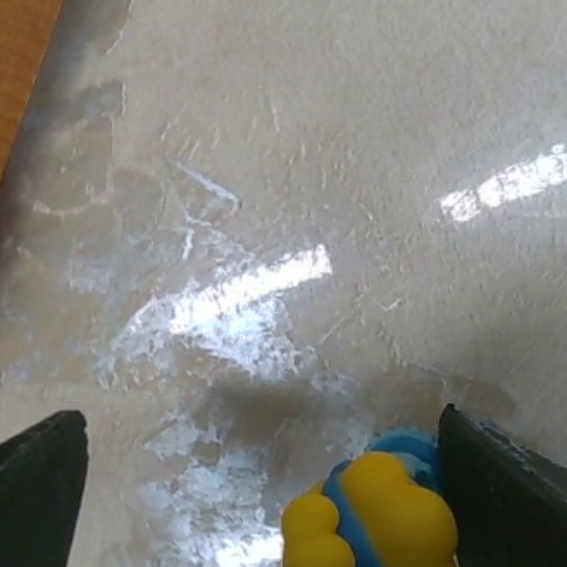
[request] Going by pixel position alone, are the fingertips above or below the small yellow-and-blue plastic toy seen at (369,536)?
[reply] above
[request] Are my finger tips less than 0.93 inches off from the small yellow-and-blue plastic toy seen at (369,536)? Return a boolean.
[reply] false
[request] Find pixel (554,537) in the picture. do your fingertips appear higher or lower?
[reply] higher
